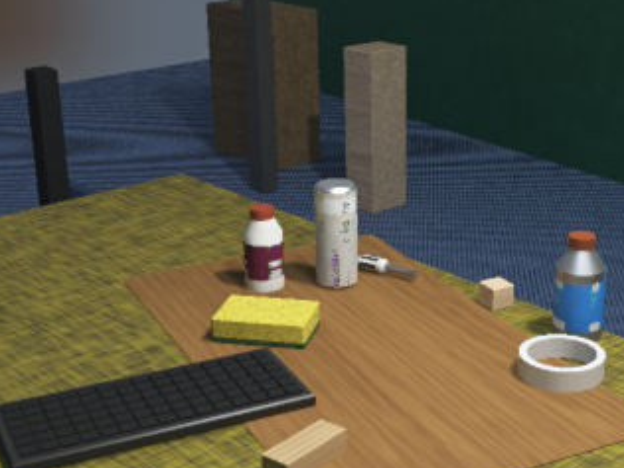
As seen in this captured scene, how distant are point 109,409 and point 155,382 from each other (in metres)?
0.069

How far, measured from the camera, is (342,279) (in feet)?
4.909

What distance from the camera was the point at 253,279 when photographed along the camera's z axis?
1502mm

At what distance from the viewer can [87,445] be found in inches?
44.29

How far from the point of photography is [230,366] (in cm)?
126.7

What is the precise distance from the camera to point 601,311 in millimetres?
1328

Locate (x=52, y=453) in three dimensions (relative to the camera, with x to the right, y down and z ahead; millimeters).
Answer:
(-240, 203, 1114)

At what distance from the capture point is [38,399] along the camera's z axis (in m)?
1.214

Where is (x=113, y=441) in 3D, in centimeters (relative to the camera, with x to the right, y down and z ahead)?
(-18.7, 19.6, 113.1)

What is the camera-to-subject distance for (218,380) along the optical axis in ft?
4.058

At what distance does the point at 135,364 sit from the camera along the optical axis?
1.322 meters

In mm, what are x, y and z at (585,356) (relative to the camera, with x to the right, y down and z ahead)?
(300, 135, 1280)

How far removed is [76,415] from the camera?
117.5 centimetres
